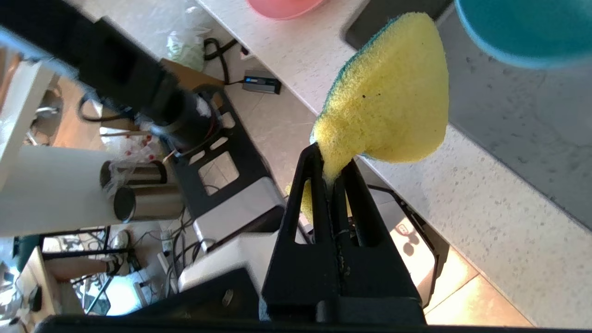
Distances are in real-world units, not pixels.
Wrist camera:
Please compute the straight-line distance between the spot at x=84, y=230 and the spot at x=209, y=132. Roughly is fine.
217cm
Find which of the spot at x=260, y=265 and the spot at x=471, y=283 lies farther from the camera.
The spot at x=471, y=283
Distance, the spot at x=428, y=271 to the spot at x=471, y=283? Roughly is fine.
32cm
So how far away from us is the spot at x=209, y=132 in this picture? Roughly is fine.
52cm
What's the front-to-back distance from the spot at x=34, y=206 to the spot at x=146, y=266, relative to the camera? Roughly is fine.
53cm
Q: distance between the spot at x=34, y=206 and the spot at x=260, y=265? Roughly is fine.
181cm
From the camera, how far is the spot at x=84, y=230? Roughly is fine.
212cm
